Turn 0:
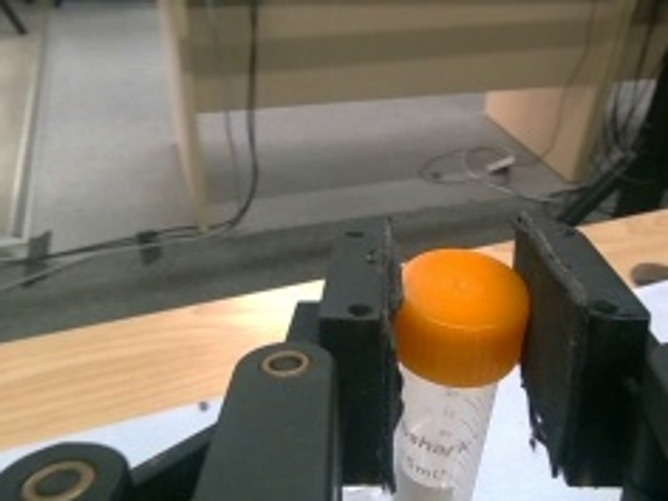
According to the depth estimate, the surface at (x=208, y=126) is 1.84 metres from the camera.
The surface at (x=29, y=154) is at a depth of 2.01 metres.
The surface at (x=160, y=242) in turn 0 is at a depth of 1.62 metres.
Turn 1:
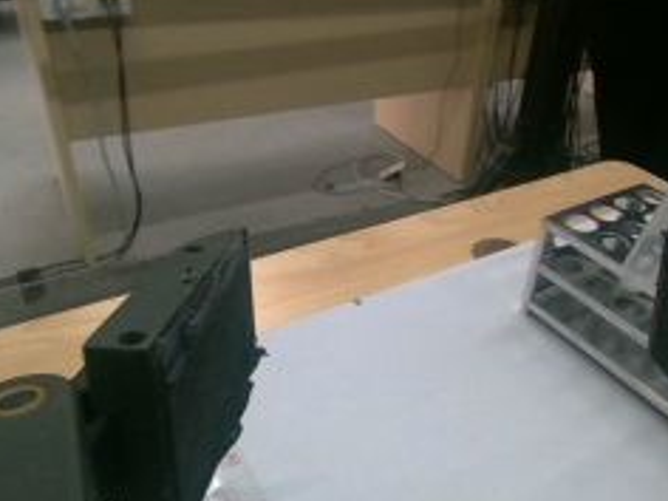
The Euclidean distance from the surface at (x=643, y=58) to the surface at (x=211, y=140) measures 1.48 metres.
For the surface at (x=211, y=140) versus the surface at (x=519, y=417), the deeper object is the surface at (x=211, y=140).
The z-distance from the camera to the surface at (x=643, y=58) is 1.28 metres.
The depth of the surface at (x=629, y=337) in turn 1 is 0.34 metres.
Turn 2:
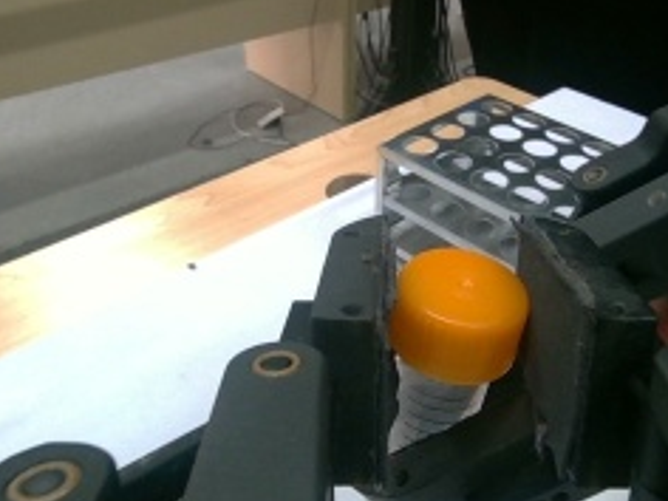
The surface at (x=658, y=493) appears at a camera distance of 0.07 metres.
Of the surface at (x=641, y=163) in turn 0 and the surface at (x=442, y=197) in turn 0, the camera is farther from the surface at (x=442, y=197) in turn 0.
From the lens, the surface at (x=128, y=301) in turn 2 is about 0.35 metres away.
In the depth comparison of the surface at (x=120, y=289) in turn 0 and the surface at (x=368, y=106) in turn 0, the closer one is the surface at (x=120, y=289) in turn 0.
